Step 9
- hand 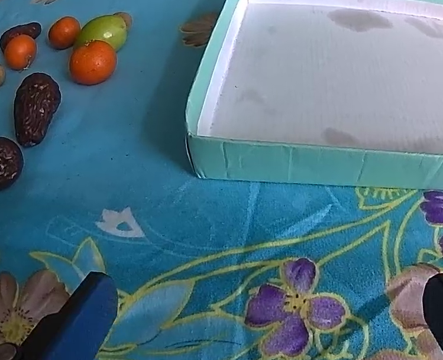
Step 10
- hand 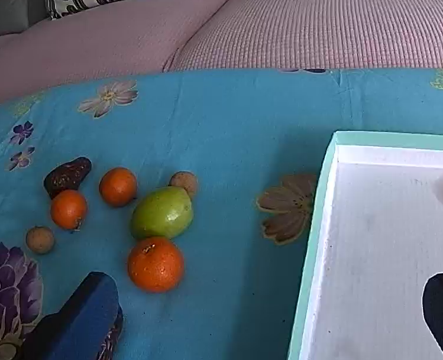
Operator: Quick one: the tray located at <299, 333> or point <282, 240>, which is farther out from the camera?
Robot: Point <282, 240>.
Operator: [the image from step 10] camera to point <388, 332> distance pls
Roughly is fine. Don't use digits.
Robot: One hundred eighty-four millimetres.
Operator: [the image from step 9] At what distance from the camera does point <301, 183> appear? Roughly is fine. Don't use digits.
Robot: One hundred eighty-six millimetres.
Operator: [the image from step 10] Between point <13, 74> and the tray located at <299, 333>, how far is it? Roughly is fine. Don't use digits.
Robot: Seven hundred eighty-seven millimetres.
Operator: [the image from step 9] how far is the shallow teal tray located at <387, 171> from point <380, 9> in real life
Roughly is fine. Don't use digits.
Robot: Two hundred thirty-one millimetres.
